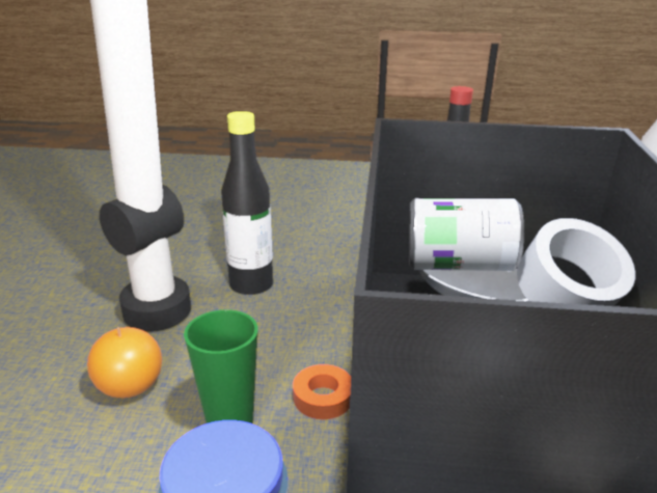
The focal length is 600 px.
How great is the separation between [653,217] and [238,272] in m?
0.484

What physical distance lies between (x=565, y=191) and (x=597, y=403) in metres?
0.399

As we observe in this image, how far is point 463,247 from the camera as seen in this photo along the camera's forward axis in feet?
1.951

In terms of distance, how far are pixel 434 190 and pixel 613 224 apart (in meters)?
0.219

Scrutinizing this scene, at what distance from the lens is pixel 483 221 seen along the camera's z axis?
59.2 centimetres

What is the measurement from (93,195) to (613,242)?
2.769ft

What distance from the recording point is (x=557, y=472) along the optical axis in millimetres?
456

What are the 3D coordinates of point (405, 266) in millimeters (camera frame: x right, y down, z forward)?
(107, 28, 835)

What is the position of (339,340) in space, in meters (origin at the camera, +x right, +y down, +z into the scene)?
(0.014, 0.112, 0.711)

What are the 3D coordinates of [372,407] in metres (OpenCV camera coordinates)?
(0.032, 0.120, 0.443)

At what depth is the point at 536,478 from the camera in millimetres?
461

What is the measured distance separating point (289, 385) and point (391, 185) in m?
0.294

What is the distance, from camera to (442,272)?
70.7 centimetres

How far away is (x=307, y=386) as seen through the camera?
61.3 centimetres

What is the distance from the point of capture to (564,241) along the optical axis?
0.643m

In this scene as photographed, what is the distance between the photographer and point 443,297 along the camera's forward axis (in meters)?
0.397

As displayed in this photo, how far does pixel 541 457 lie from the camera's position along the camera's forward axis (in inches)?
17.71

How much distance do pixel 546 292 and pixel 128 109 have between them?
45.1cm
